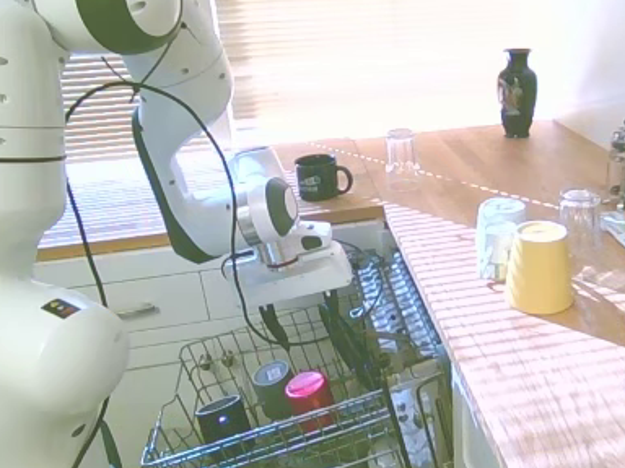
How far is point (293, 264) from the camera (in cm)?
103.5
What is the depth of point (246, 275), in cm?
104.2
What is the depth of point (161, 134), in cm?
76.1
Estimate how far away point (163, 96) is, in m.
0.715
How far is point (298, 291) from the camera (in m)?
1.051
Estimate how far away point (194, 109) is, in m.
0.735
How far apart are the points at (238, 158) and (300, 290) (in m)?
0.241
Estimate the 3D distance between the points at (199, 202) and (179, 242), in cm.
6.3
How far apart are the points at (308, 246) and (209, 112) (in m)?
0.317
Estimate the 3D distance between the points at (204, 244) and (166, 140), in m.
0.179
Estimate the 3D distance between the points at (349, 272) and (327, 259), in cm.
4.1
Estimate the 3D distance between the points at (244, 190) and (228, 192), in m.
0.025
